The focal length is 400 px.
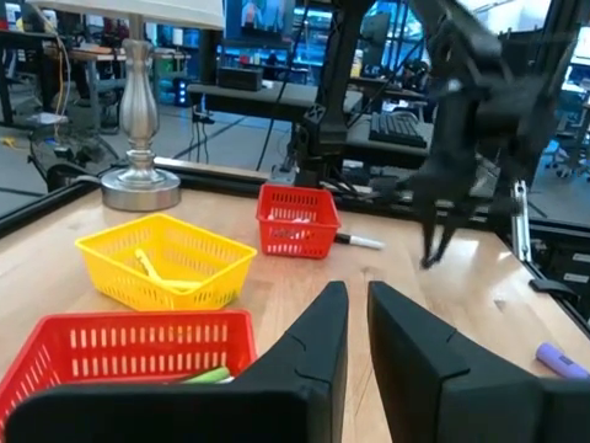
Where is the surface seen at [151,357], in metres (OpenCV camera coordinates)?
(-0.114, 0.109, 0.323)

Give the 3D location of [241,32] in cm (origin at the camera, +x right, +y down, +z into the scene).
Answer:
(-15.2, -54.3, 115.6)

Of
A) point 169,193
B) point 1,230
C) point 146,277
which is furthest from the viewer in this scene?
point 169,193

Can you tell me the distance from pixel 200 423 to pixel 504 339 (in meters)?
0.473

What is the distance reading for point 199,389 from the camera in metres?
0.036

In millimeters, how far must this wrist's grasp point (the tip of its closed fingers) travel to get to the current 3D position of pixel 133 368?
275

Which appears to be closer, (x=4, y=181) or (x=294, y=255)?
(x=294, y=255)

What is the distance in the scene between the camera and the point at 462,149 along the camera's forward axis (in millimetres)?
438

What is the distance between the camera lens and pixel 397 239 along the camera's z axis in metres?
0.654

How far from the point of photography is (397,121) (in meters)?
1.313

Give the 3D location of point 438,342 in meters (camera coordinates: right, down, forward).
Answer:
(0.025, 0.021, 0.068)

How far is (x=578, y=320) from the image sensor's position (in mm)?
479

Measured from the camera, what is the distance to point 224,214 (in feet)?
2.192

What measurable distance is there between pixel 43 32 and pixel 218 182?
3766mm

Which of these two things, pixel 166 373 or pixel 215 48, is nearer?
pixel 166 373

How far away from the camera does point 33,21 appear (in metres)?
3.522

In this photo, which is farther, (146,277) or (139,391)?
(146,277)

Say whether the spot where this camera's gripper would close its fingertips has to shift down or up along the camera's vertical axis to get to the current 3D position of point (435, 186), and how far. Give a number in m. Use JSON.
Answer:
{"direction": "up", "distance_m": 0.059}

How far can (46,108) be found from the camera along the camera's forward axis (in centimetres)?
371.6

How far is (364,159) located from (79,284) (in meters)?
0.816

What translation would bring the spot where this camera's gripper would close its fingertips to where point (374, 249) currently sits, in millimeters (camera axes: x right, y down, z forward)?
(107, 22, 499)

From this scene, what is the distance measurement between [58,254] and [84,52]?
3.752 metres

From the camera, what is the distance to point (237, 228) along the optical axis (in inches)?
24.65

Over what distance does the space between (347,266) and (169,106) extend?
4.915m

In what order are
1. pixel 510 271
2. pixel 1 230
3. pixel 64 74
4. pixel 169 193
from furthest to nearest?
1. pixel 64 74
2. pixel 169 193
3. pixel 510 271
4. pixel 1 230

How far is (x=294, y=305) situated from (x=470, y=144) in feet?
0.880

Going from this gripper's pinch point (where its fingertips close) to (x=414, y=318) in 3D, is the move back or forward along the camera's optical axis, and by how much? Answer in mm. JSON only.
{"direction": "back", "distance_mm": 30}
